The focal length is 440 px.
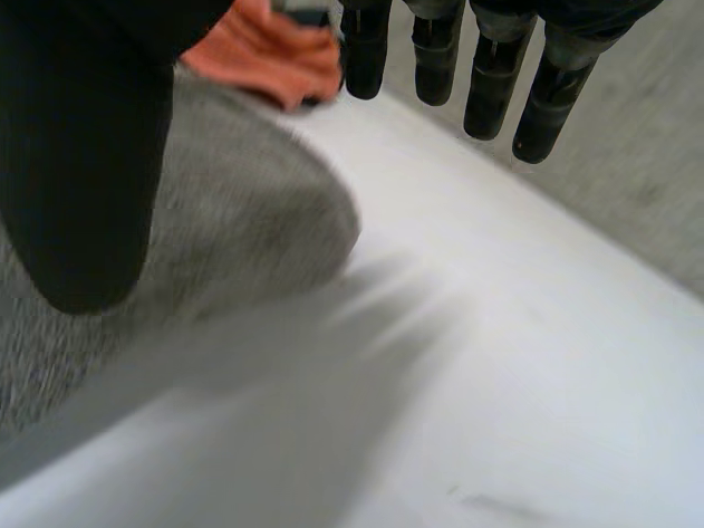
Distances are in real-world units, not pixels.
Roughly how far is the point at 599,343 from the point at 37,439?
34.2cm

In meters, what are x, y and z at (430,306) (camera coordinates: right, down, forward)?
(0.048, 0.026, 0.271)

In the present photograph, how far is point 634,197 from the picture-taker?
558mm

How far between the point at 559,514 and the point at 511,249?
24.7 cm

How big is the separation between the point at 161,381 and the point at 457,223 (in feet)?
0.955

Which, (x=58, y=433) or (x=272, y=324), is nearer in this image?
(x=58, y=433)

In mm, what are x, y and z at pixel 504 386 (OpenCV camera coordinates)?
(84, 67, 241)

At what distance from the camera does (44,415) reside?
13.8 centimetres

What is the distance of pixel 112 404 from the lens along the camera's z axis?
14.7 cm

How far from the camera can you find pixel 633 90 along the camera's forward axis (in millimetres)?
531

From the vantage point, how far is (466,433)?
0.666 ft

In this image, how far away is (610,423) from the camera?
0.836ft

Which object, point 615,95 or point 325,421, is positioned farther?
point 615,95

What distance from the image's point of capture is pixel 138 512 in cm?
12.6

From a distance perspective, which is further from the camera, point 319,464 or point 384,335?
point 384,335

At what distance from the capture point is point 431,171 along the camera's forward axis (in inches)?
18.78

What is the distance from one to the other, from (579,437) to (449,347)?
0.268ft

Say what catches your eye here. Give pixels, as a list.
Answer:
- grey towel (229, 229)
